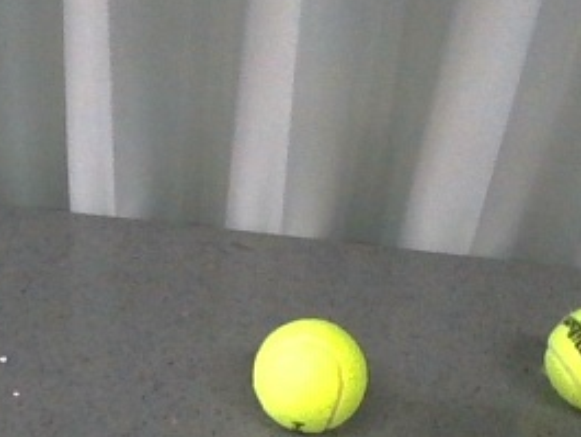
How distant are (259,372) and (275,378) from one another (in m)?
0.013

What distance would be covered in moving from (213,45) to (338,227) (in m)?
0.183

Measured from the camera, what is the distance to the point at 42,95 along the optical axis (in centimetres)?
69.8

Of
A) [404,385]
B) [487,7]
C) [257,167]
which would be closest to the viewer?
[404,385]

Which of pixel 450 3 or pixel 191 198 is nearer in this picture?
pixel 450 3

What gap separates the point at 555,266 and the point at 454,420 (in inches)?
9.72

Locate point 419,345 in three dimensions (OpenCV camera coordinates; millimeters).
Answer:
(89, 90, 621)

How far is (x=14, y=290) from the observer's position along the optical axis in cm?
61.6

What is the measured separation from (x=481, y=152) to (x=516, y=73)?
6.5 cm

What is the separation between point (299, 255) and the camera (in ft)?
2.338

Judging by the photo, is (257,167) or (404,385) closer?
(404,385)

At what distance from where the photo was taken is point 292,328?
518mm

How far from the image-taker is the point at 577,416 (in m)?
0.572

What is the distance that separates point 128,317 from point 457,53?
1.001ft

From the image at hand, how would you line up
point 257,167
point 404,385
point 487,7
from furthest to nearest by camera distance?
point 257,167, point 487,7, point 404,385

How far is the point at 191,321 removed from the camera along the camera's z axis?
611 millimetres

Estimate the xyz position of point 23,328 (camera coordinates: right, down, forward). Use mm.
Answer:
(-182, 74, 577)

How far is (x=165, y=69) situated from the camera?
0.679 m

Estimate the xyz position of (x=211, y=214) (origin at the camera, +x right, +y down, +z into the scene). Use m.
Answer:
(-0.067, -0.003, 0.741)

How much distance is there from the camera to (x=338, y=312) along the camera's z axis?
645mm

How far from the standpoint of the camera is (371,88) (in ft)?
2.265

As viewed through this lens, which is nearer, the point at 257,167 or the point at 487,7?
the point at 487,7

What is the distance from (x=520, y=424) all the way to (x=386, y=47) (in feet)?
0.951
